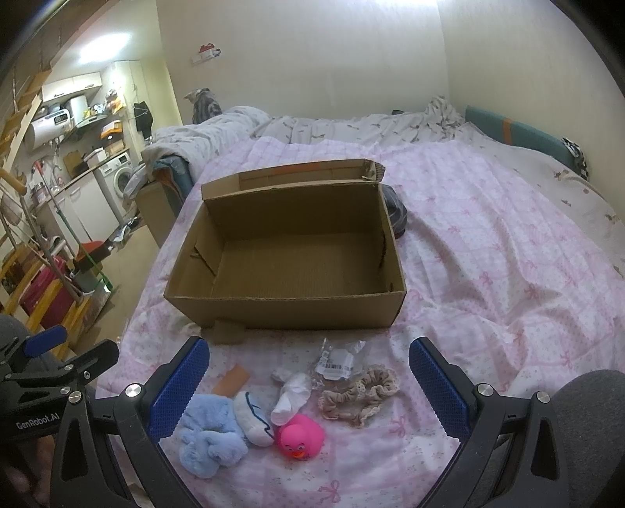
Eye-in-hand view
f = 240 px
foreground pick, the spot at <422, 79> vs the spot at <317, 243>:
The spot at <317, 243>
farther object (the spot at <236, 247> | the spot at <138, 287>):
The spot at <138, 287>
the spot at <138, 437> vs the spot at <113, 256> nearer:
The spot at <138, 437>
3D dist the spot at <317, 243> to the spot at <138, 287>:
139.4 cm
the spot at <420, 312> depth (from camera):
30.5 cm
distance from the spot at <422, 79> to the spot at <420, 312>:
179.6 cm
